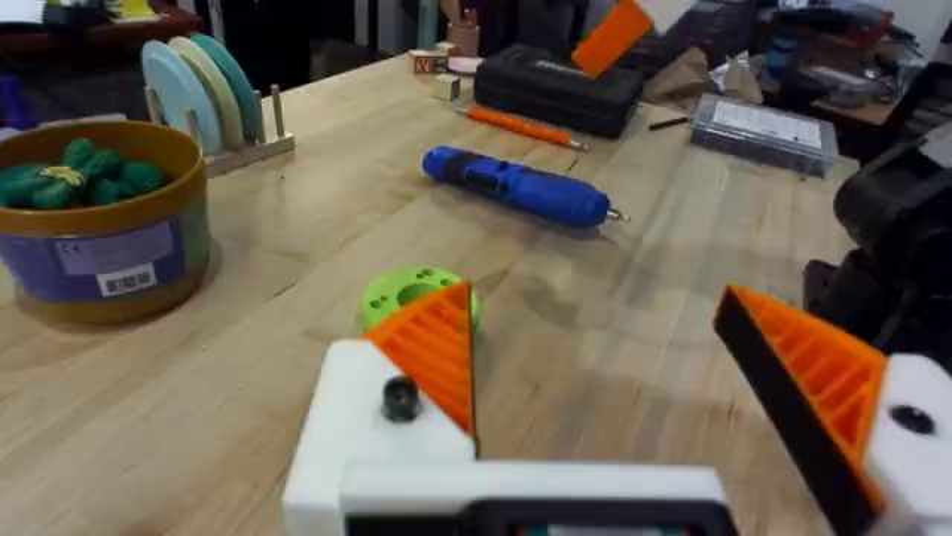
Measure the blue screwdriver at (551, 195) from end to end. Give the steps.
Actual size ≈ 22.5 cm
Edge pixels: (427, 154), (624, 220)
Apparent size = √((624 − 427)² + (220 − 154)²) = 208 px
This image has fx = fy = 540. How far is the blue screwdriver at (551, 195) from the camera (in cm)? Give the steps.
Depth = focal length × actual size ÷ apparent size = 540 × 22.5 ÷ 208 = 58.4 cm
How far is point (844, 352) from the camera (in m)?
0.159
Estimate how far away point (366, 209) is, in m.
0.544
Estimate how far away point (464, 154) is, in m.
0.590
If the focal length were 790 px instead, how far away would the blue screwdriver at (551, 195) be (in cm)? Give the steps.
Depth = focal length × actual size ÷ apparent size = 790 × 22.5 ÷ 208 = 85.5 cm
